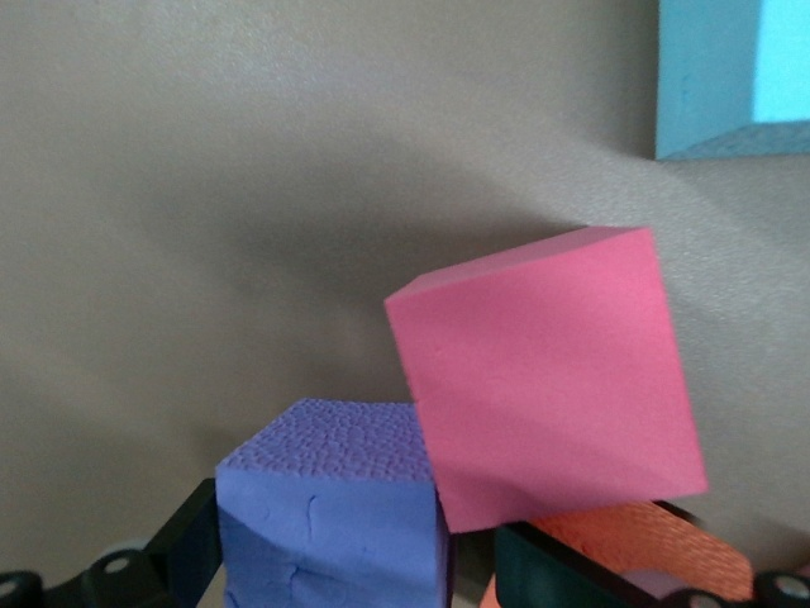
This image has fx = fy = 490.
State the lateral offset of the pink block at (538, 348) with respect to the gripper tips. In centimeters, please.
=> 3.7 centimeters right
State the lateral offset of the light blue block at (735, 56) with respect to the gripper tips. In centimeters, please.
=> 7.8 centimeters right
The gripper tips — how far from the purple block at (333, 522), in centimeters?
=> 4.2 centimeters
